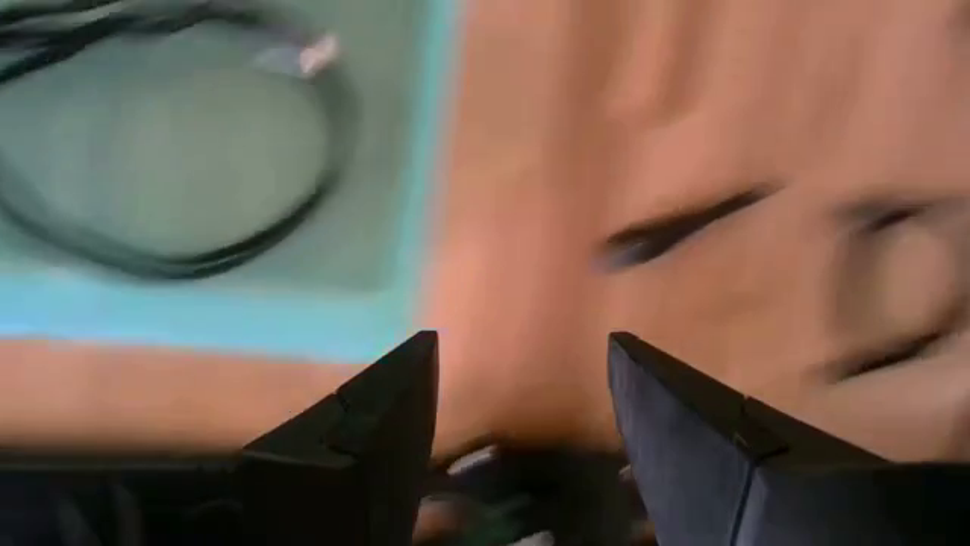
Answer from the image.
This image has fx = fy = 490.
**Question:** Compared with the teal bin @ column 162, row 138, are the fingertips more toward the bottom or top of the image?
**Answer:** bottom

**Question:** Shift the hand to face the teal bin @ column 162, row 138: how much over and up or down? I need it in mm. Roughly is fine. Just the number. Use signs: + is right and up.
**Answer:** (-164, 39)

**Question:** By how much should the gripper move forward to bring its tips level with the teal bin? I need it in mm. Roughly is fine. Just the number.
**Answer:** 141

